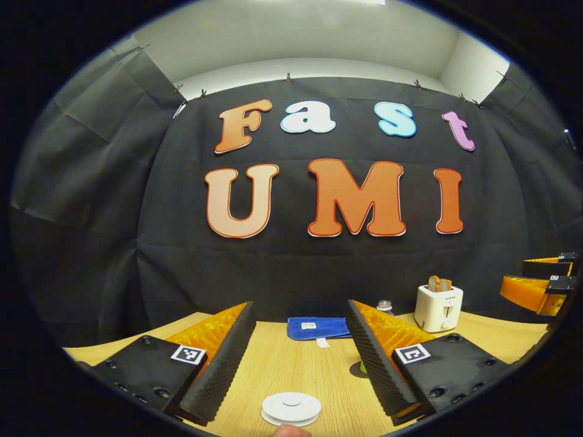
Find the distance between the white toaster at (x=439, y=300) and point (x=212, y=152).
113 cm.
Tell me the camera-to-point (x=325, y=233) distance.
70 cm.
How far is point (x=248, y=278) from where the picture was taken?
72 cm.
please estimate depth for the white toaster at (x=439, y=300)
41 cm.
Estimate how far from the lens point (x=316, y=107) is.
78 cm.
